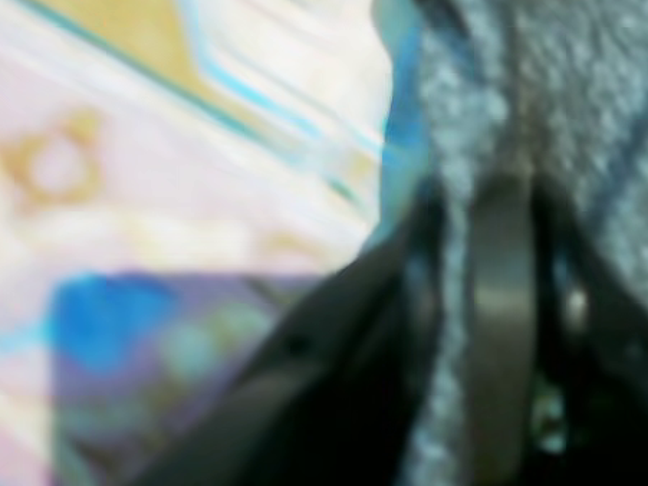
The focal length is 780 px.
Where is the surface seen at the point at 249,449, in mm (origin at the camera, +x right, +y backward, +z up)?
(-6, -74, -19)

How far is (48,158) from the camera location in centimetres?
11.8

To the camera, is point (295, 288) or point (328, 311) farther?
point (295, 288)

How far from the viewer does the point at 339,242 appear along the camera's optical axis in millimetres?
119

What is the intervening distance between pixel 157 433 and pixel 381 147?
5.2 centimetres

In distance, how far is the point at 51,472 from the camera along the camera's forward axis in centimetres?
11.6

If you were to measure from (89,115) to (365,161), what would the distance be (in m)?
0.038

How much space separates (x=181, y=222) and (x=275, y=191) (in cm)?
1.4

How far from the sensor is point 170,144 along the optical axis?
4.69 inches

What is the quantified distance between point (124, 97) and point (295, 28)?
0.086ft

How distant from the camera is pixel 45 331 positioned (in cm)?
11.7

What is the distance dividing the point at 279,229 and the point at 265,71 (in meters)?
0.023

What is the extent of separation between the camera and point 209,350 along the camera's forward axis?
0.386 feet

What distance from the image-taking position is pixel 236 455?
2.90 inches

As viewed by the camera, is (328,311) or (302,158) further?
(302,158)

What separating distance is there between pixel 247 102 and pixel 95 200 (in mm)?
25

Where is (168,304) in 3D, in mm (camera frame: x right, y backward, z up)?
(-21, -118, -9)

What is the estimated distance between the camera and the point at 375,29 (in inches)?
4.68

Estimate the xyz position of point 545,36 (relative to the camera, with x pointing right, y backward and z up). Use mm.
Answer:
(33, -113, 31)

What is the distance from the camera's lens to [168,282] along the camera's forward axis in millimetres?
118
